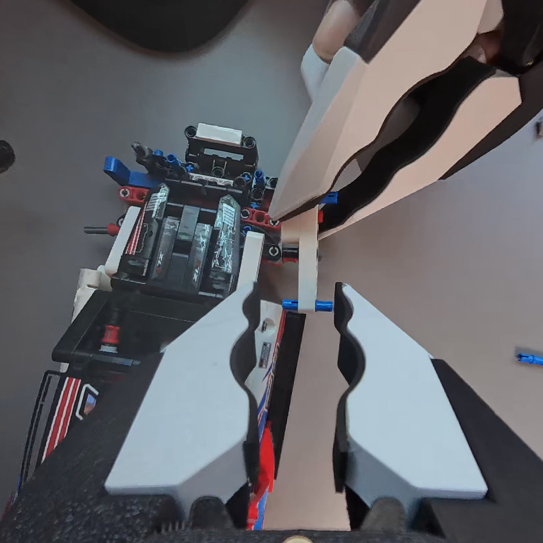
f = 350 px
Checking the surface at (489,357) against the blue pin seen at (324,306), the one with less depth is the blue pin seen at (324,306).
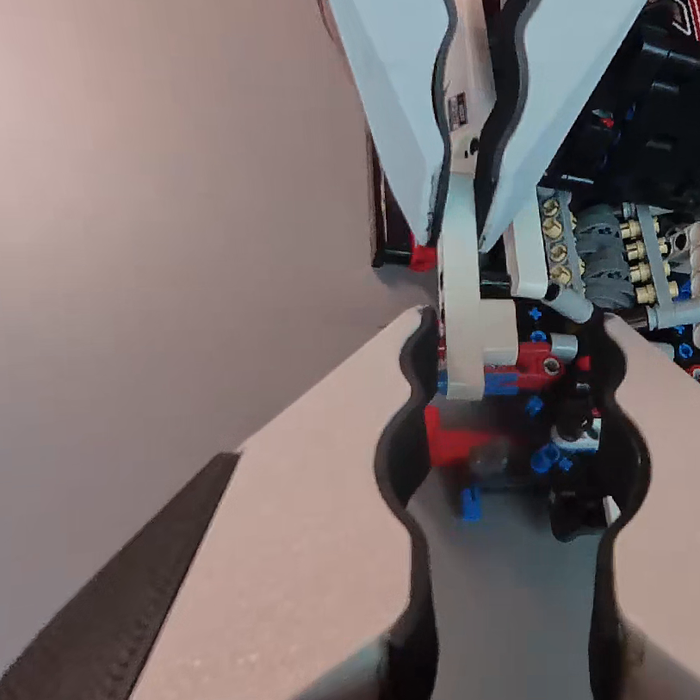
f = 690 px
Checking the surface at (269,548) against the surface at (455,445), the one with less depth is the surface at (269,548).
